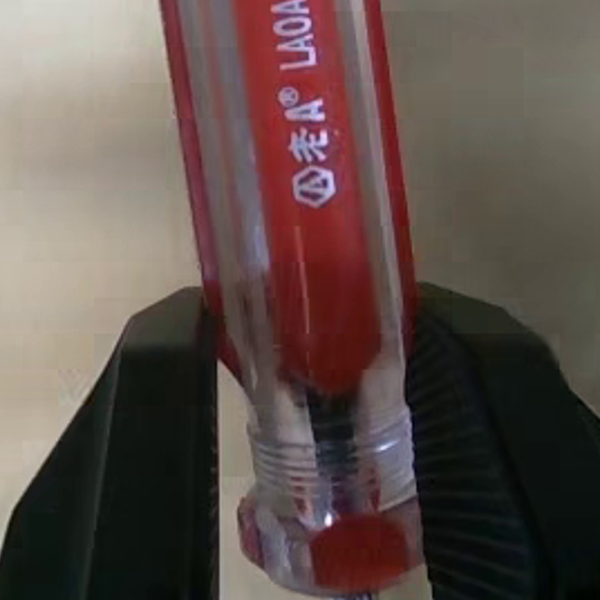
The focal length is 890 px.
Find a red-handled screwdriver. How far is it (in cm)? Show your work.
Location: (280, 113)
Edges: (203, 263), (409, 234)
Span in the image = √((409 - 203)² + (263 - 234)²) = 208 px
Real span ≈ 2.1 cm
Distance = focal length · real span / span in the image = 890 · 2.1 / 208 = 9.0 cm
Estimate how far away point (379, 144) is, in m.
0.09
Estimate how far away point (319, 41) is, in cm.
8.3
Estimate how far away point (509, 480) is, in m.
0.06
